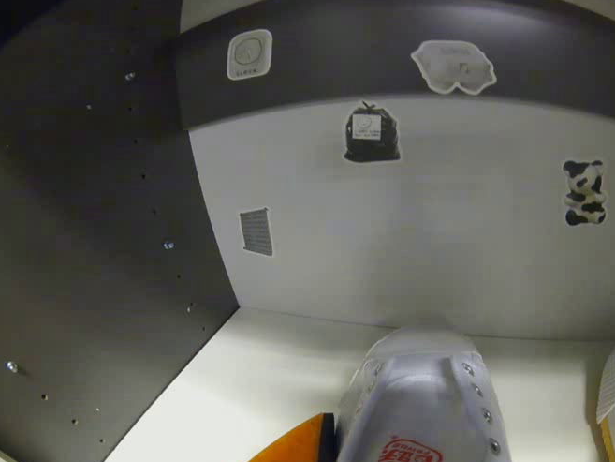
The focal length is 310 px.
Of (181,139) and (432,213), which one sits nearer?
(432,213)

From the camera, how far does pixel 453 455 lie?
0.067m

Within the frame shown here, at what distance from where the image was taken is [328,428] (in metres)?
0.108

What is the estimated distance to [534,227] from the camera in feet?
0.512

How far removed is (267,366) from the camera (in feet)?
0.757

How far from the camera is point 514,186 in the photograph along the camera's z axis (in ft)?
0.499

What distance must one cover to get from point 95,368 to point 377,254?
0.221 meters

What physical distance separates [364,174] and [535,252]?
13.4cm

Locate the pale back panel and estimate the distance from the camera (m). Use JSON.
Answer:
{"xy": [473, 236], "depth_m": 0.178}

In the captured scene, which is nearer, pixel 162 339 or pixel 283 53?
pixel 283 53

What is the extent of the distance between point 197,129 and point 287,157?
85 millimetres

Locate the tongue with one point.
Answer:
[420,424]

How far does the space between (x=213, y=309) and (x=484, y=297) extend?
0.237 metres

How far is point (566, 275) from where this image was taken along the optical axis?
15.6 cm

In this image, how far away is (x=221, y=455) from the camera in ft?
0.483

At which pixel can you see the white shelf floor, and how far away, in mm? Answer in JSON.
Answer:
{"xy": [247, 405], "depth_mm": 194}

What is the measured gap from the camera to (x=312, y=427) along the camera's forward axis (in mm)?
109

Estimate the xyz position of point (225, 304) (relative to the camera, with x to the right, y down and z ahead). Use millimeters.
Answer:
(-83, 79, 280)

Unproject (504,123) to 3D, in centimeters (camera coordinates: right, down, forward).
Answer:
(11.1, -7.8, 13.9)
